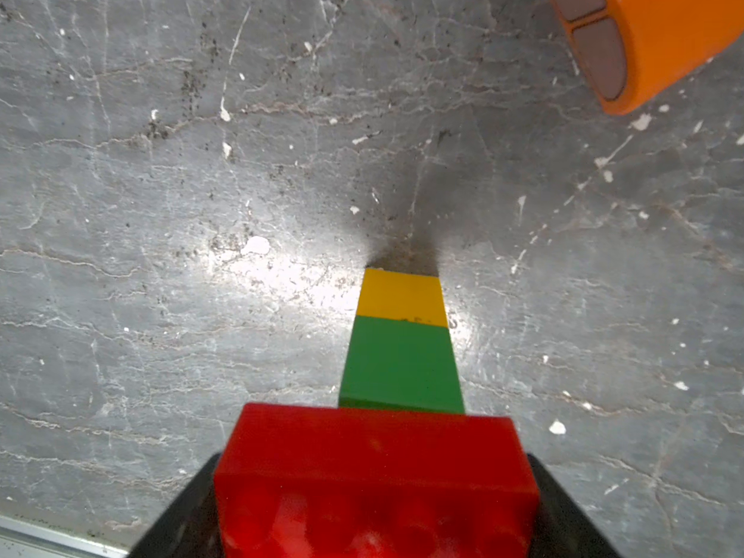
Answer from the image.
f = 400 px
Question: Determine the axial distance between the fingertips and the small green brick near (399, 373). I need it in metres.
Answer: Around 0.022m

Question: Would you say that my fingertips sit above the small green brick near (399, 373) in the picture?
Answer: No

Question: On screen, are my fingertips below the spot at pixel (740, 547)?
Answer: No

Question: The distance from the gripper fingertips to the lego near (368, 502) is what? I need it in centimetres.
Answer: Around 1.8cm

